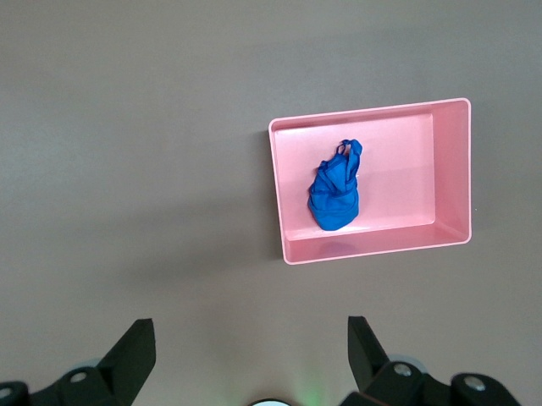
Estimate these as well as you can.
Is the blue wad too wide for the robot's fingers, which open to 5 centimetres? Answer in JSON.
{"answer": true}
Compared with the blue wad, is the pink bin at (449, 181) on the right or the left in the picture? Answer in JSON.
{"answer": "right"}
